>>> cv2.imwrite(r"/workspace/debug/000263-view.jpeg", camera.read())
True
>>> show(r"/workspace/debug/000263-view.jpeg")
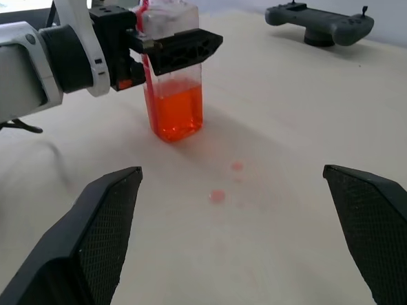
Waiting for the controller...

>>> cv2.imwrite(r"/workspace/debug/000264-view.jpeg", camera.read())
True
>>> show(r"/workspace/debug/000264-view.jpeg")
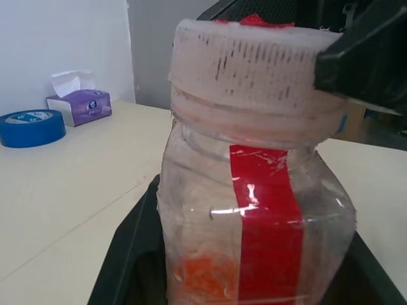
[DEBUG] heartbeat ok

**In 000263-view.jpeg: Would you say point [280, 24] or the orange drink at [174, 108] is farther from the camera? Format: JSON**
{"answer": "point [280, 24]"}

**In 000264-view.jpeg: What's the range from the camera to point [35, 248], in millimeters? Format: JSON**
{"answer_mm": 259}

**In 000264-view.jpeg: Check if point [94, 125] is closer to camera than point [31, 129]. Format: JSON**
{"answer": false}

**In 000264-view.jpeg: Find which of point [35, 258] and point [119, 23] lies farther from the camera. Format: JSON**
{"answer": "point [119, 23]"}

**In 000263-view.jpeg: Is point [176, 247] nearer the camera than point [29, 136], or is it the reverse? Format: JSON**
{"answer": "point [176, 247]"}

